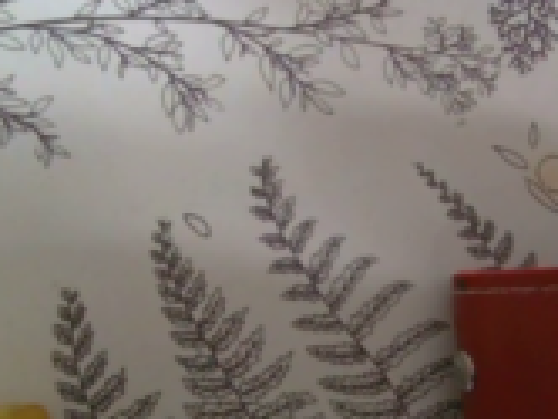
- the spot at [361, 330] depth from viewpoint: 106 millimetres.
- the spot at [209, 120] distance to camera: 105 millimetres.
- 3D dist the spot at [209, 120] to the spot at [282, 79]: 15 millimetres.
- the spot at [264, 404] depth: 102 millimetres.
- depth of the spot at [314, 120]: 108 millimetres.
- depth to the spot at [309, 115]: 108 millimetres.
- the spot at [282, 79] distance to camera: 107 millimetres.
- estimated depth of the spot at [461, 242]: 110 millimetres.
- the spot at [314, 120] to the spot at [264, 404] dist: 49 millimetres.
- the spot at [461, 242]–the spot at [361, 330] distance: 25 millimetres.
